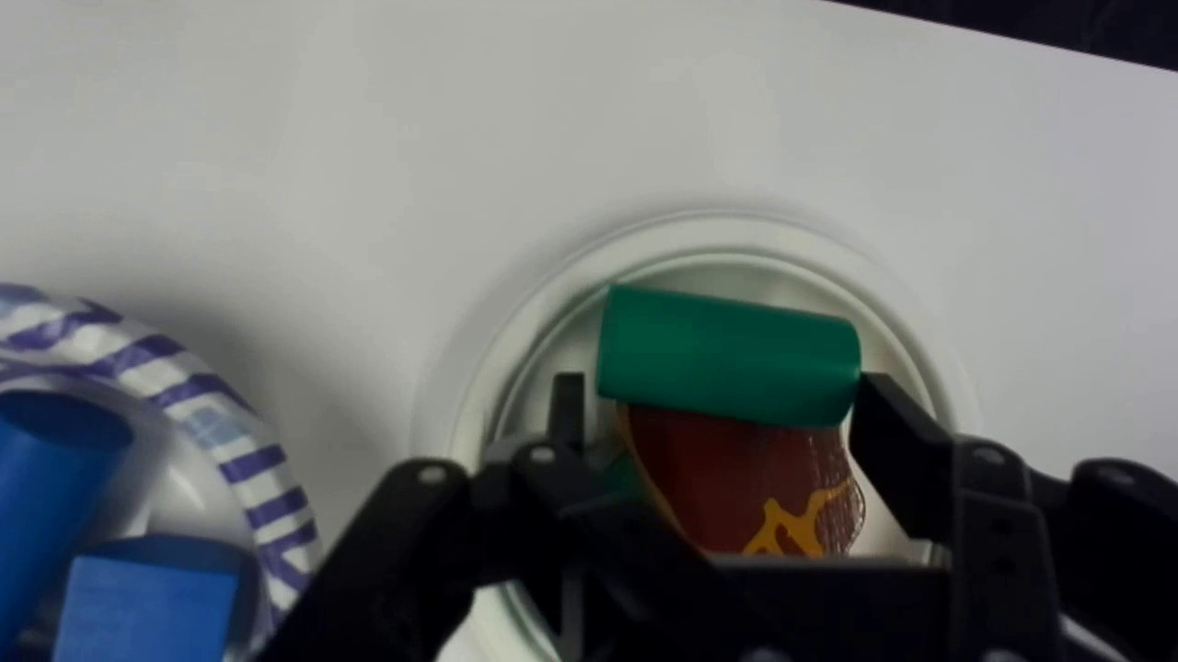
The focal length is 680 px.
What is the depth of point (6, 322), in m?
0.136
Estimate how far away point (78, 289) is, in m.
0.178
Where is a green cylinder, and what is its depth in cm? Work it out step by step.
Pixel: (718, 357)
Edge pixels: (600, 339), (857, 378)
Size in the image = √((857 - 600)² + (378 - 339)²) = 260 px
Physical size ≈ 6.3 cm
Depth = focal length · physical size / size in the image = 680 · 6.3 / 260 = 16.5 cm
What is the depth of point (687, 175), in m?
0.194
